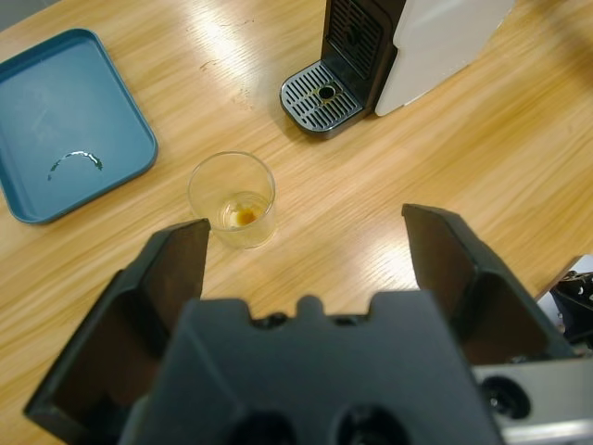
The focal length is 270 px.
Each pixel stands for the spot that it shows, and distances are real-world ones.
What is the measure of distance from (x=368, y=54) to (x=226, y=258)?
0.810ft

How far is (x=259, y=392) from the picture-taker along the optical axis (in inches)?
1.69

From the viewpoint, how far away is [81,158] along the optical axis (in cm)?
31.2

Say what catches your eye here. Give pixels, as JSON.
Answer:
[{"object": "round clear glass tumbler", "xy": [232, 199]}]

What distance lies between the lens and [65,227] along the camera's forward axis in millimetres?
294

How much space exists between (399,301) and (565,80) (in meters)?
0.540

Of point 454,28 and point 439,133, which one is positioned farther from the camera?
point 439,133

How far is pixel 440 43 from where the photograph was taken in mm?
272

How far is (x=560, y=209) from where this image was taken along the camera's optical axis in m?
0.329

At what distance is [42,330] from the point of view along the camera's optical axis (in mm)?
269

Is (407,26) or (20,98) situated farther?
(20,98)

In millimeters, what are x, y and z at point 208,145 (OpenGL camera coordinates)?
(-111, 113, -326)

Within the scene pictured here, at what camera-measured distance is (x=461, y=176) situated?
0.333 m

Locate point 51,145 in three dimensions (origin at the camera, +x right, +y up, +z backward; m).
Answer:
(-0.292, 0.111, -0.314)

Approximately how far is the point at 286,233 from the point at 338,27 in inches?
8.40

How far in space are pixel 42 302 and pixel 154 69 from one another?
301 mm

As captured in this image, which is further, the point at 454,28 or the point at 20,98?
the point at 20,98

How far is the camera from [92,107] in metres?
0.328
